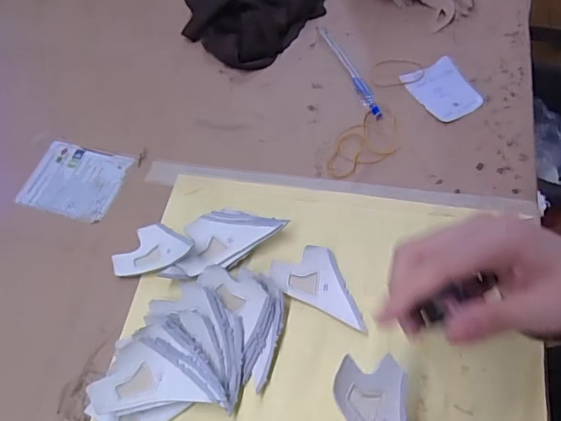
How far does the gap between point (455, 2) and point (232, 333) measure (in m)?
0.410

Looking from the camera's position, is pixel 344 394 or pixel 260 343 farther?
pixel 260 343

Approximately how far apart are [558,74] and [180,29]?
2.925 feet

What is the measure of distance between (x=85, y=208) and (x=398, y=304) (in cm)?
31.1

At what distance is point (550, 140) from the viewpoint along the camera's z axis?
101.8 cm

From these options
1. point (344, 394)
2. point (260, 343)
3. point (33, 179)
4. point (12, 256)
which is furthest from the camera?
point (33, 179)

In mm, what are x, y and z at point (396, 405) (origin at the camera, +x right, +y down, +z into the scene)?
(65, 109, 258)

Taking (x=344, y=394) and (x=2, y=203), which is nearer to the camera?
(x=344, y=394)

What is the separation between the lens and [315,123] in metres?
0.464

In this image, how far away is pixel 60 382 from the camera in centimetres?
35.5

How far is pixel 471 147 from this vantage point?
0.433 meters

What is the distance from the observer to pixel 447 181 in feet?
1.363

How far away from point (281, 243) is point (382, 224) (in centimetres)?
8.7

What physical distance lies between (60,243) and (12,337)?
0.085m

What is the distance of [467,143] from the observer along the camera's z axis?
43.6 cm

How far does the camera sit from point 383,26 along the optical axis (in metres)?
0.523

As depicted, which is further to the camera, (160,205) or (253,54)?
(253,54)

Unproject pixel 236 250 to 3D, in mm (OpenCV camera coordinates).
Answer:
(-35, 33, 389)

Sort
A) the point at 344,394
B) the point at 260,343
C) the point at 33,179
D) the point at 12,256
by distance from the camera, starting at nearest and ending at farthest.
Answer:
the point at 344,394 < the point at 260,343 < the point at 12,256 < the point at 33,179

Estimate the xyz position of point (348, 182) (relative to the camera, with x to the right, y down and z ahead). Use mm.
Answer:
(61, -24, 423)

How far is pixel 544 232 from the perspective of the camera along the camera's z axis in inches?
9.65

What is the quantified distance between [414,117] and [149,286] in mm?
286

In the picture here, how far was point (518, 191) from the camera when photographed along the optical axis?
0.403 metres
